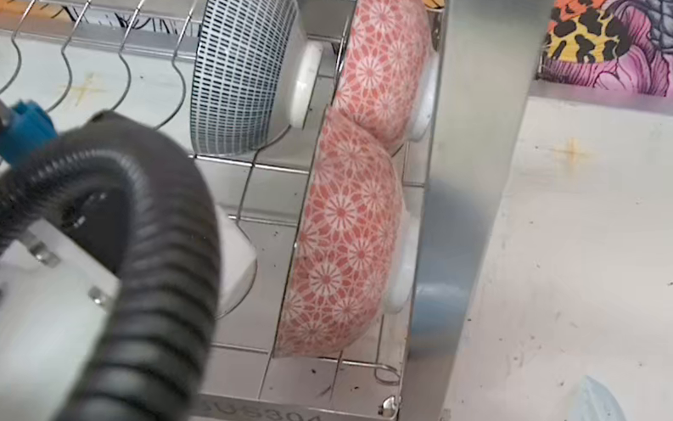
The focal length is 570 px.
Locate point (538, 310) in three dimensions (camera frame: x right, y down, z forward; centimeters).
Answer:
(13.2, 6.1, 35.4)

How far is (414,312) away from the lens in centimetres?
18.9

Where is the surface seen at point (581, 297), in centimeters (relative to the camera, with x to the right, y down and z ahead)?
(16.3, 5.4, 35.9)

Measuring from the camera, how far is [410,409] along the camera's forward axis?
24.3cm

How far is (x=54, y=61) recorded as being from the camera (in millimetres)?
515

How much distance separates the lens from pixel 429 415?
0.807 feet

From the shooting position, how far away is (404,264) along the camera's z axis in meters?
0.26

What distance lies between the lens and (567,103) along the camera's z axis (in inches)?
18.78

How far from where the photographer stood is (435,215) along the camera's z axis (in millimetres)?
155

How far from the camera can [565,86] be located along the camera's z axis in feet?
1.65

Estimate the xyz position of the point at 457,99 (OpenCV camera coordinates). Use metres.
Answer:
(0.027, -0.021, 0.130)

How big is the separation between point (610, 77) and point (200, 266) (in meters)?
0.51

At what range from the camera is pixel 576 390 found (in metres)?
0.32
